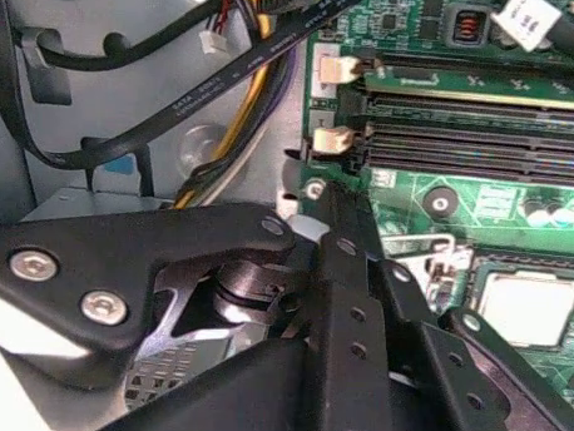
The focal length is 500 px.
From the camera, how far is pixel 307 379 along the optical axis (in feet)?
0.249

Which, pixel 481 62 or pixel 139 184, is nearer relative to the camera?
pixel 481 62

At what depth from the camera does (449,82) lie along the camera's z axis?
12.8cm

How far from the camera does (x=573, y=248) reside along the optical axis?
6.85 inches

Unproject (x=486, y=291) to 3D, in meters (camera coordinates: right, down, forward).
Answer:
(0.074, 0.028, 0.180)

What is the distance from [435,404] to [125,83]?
15.1 cm

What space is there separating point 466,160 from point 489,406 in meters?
0.096

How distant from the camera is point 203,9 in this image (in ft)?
0.522

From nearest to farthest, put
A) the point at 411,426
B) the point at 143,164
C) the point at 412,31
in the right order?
the point at 411,426
the point at 412,31
the point at 143,164

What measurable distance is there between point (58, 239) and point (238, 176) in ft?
0.375

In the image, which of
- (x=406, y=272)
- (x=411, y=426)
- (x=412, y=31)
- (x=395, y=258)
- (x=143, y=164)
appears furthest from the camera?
(x=143, y=164)

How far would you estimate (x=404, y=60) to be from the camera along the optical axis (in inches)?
5.77

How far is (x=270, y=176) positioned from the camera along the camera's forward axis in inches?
7.41

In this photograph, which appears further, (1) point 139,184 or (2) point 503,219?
(1) point 139,184

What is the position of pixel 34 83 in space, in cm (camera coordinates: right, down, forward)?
(-9.1, -4.7, 18.4)

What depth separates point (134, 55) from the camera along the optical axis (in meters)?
0.171

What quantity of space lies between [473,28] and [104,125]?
130mm

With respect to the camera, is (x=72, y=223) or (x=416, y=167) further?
(x=416, y=167)

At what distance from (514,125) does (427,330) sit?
9.0cm

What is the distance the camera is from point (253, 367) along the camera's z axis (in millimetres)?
77

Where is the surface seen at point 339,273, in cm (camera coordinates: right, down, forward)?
(1.1, 1.3, 10.7)

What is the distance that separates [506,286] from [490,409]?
0.106 m

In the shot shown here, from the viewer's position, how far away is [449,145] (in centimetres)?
15.9
